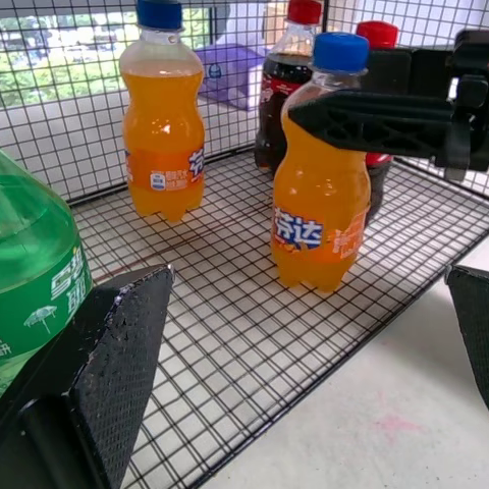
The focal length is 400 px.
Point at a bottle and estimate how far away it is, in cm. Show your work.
Pixel: (160, 68)
Opposite edges: (128, 111), (197, 109)
Size in pixels = √((197 - 128)² + (111 - 109)²) = 69 px
Real size ≈ 5.1 cm
Depth = focal length × real size / size in pixels = 400 × 5.1 / 69 = 29.6 cm
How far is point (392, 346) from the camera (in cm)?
25.0
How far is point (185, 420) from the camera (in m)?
0.206
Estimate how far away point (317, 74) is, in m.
0.209
